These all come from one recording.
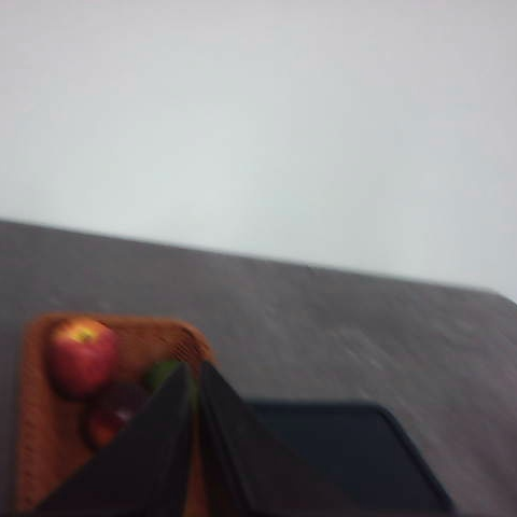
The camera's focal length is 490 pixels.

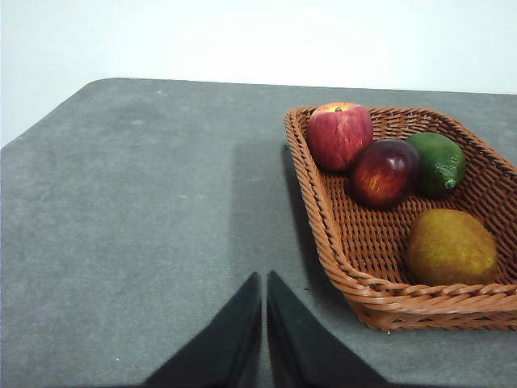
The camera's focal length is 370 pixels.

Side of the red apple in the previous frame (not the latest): left.
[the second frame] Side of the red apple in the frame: right.
